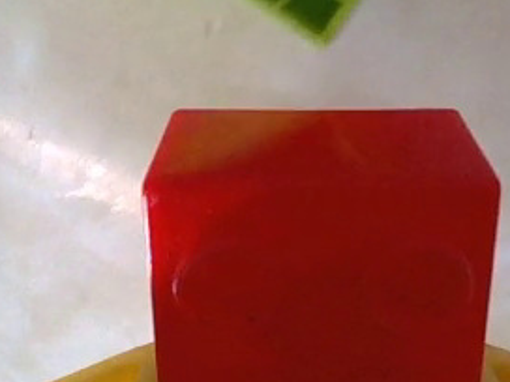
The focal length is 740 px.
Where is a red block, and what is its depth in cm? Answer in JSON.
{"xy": [321, 240], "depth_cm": 6.3}
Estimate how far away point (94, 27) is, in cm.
11.6
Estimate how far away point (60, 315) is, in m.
0.131
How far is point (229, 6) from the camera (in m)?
0.114
